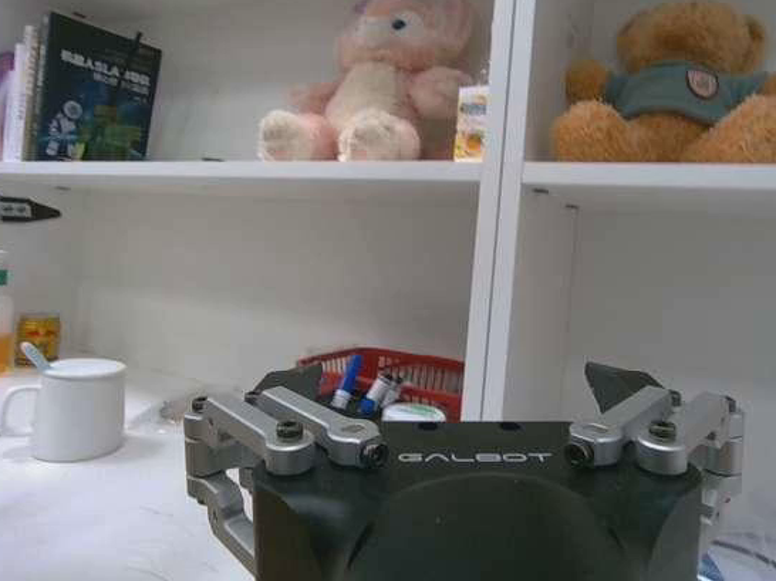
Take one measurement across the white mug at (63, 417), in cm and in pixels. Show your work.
True size ≈ 11.1 cm
Edges: (63, 360), (63, 462)
Size in the image = 462 − 360 = 102 px
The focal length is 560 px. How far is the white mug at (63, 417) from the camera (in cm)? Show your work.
Distance from the camera = focal length × true size / size in the image = 560 × 11.1 / 102 = 60.9 cm
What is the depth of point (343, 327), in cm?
84.6
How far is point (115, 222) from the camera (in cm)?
109.3
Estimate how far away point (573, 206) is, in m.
0.65
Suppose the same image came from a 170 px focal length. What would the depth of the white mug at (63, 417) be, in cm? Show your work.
Distance from the camera = focal length × true size / size in the image = 170 × 11.1 / 102 = 18.5 cm
